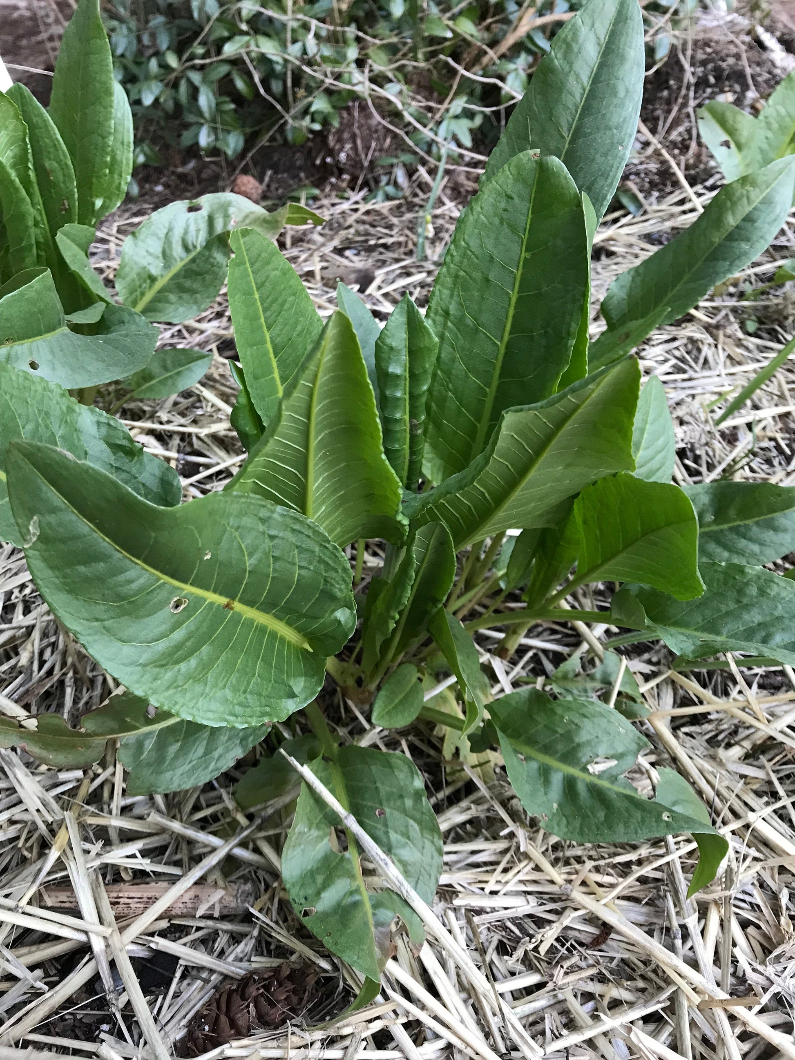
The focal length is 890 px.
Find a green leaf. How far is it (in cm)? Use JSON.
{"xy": [184, 588], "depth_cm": 31.0}
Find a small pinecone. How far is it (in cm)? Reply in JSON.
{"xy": [250, 1007], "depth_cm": 38.1}
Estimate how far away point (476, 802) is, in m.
0.461
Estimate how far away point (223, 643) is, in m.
0.329
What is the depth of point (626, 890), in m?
0.440
